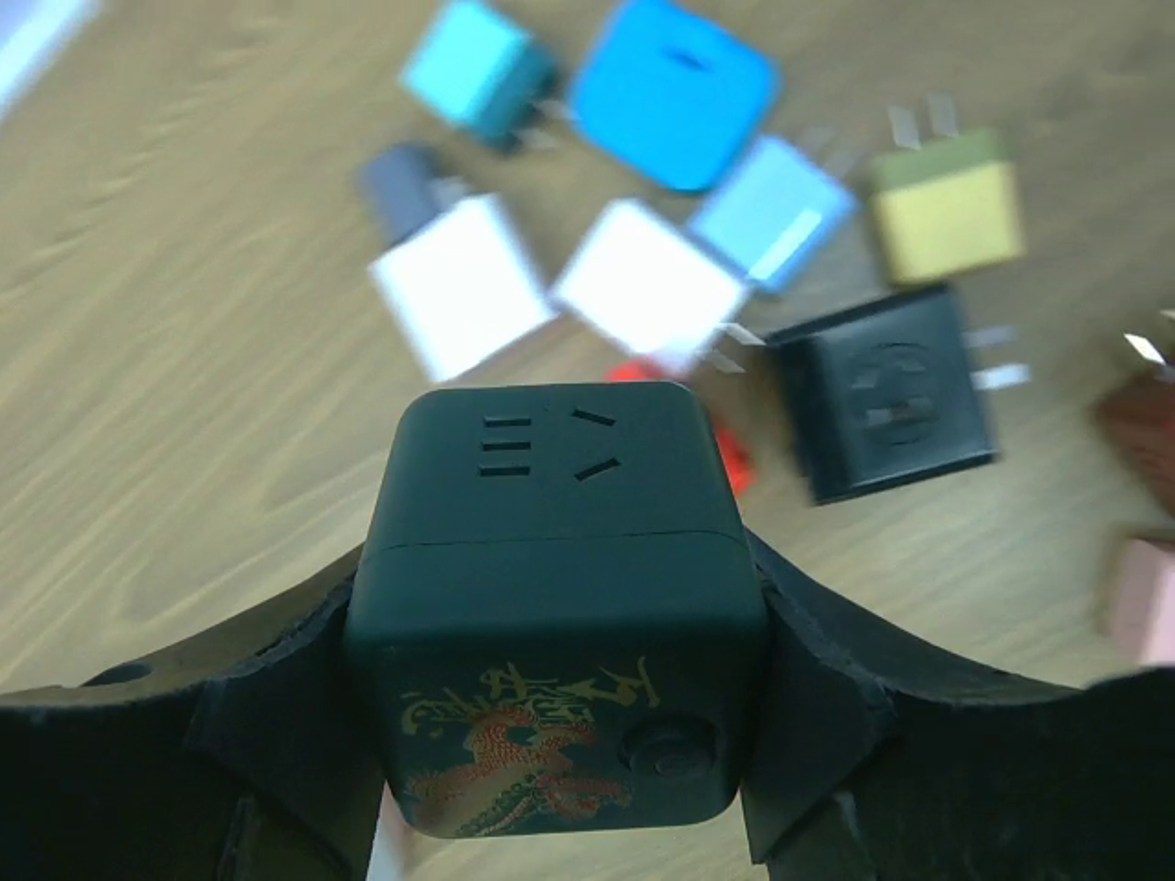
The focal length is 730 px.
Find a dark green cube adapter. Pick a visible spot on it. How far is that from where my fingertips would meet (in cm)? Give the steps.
Where the fingertips would meet: pixel (565, 539), depth ≈ 14.9 cm
Dark green cube adapter: pixel (557, 623), depth ≈ 9.1 cm
Ahead = object depth - fingertip depth = 9.1 - 14.9 = -5.8 cm
Right of the fingertips ≈ 0.1 cm
Down from the fingertips ≈ 0.3 cm
Distance = √(ahead² + right² + down²) = √((-5.8)² + 0.1² + 0.3²) = 5.8 cm
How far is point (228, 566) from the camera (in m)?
0.350
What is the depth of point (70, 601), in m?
0.372
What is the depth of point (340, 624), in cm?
10.1
